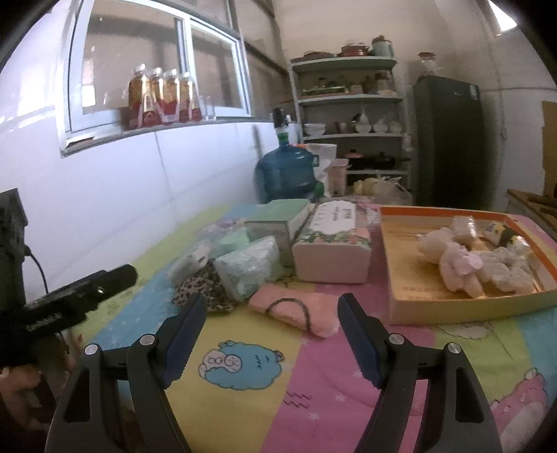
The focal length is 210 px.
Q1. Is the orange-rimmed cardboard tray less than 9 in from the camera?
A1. yep

